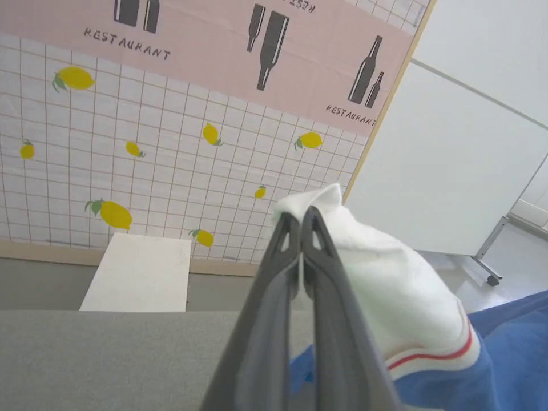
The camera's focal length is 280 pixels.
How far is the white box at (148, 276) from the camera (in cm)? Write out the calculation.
True size ≈ 22.6 cm
Opposite edges: (96, 271), (188, 280)
Size in pixels = sqrt((188 - 96)^2 + (280 - 271)^2) = 92 px
Depth = focal length * true size / size in pixels = 280 * 22.6 / 92 = 68.8 cm
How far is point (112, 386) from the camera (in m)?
0.30
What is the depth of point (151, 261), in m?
0.77
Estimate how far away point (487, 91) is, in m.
1.15
